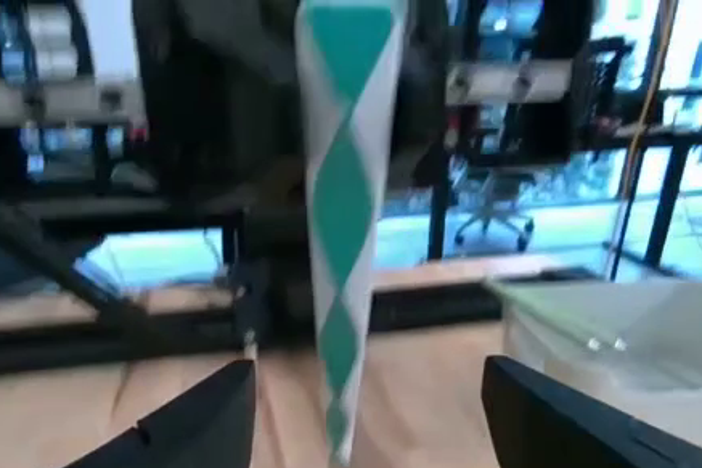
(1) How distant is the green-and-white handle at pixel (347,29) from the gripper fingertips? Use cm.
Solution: 6.7 centimetres
